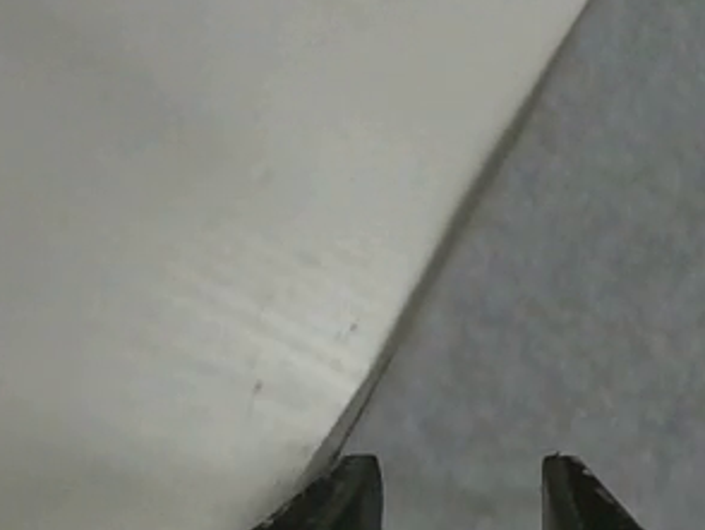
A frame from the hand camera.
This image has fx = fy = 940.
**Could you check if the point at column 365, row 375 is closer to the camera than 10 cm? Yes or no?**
No.

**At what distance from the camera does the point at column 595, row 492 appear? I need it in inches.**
About 4.6 in.

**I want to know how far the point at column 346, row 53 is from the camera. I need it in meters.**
About 0.245 m.

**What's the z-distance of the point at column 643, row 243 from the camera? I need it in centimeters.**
About 27.6 cm.

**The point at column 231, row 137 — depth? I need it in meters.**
About 0.231 m.

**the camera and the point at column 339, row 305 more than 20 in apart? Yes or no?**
No.

